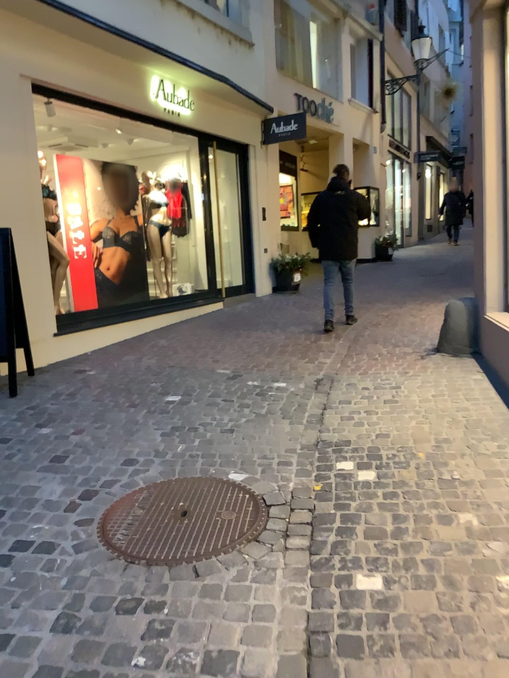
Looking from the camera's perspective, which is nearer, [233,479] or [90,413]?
[233,479]

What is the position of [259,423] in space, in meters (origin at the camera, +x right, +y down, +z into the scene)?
(0.04, 0.57, 3.53)

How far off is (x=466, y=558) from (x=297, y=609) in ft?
2.16

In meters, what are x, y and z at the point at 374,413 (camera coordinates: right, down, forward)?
(0.76, 0.52, 3.60)

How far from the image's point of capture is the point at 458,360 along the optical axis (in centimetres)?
465

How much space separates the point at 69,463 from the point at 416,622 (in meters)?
1.97

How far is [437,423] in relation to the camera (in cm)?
332

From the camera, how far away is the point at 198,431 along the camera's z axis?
11.3 feet

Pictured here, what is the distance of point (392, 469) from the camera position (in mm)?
2801

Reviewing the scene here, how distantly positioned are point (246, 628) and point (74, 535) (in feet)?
3.05

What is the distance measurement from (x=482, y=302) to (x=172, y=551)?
134 inches

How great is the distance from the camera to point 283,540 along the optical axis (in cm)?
227

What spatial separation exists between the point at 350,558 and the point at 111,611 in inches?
34.0

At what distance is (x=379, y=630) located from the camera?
68.3 inches

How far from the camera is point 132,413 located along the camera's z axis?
378cm

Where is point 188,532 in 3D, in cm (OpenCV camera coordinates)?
(-27, 83, 235)

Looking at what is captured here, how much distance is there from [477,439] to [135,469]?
182 centimetres

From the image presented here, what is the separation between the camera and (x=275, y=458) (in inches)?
119

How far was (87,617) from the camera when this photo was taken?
1.85 m
